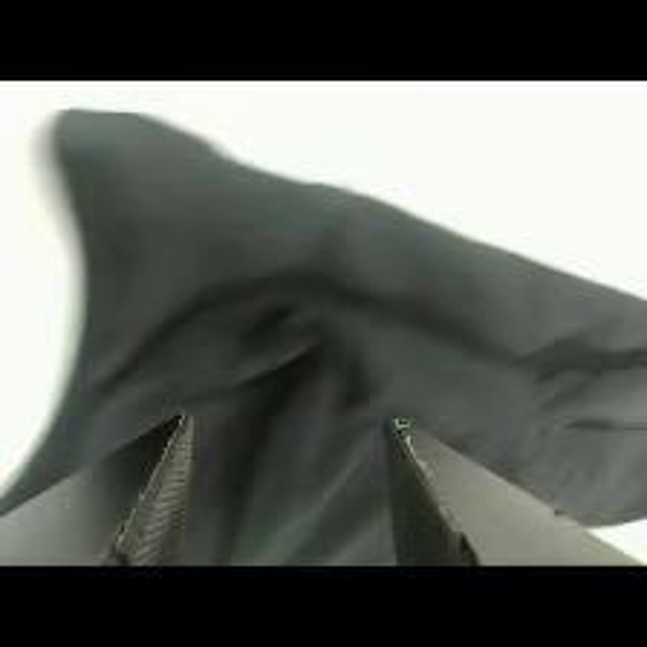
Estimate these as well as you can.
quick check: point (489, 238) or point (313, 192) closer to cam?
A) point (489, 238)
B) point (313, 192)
B)
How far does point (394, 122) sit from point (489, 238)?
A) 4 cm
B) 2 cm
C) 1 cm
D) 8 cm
D)
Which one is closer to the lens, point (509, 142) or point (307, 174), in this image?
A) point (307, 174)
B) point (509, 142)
A)
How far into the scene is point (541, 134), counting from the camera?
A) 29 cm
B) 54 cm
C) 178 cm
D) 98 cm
A)
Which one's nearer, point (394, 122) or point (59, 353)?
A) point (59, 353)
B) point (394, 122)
A)
